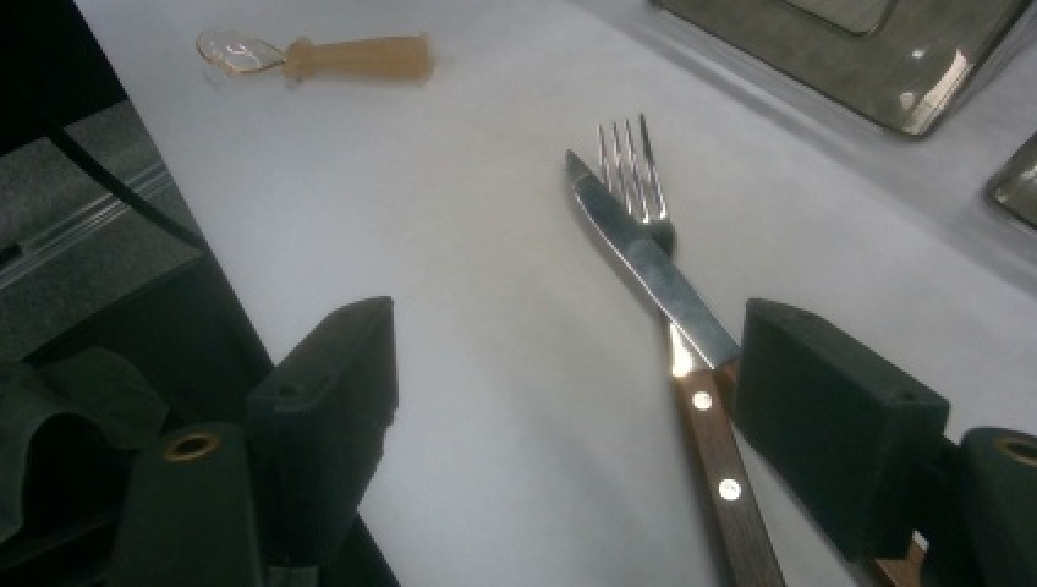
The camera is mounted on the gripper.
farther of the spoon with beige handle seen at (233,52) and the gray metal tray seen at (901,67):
the spoon with beige handle
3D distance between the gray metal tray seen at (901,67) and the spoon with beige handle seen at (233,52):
32.4cm
